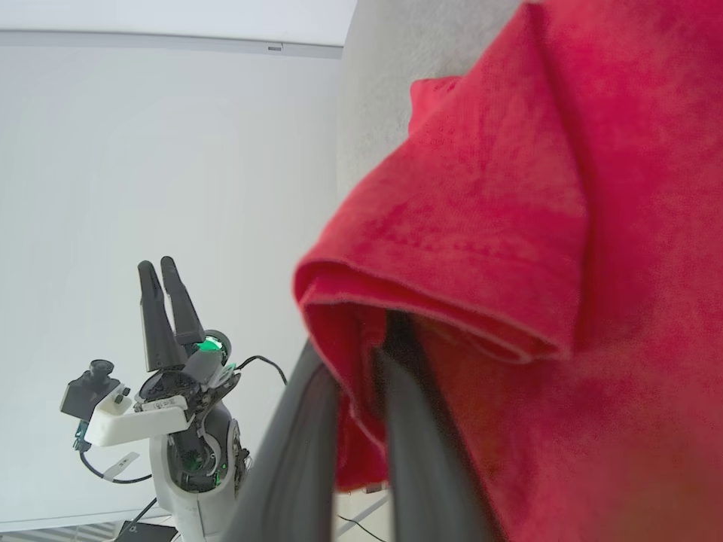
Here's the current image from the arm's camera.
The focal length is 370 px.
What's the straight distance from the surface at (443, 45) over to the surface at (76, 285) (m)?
I get 0.888 meters.

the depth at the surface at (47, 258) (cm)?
Around 76.6 centimeters.

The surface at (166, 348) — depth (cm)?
I'd say 27.4 centimeters.

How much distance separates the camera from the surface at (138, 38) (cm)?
79.4 centimeters, roughly.

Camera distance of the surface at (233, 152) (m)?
0.842 meters from the camera.

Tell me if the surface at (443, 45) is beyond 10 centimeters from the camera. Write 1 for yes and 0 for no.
1

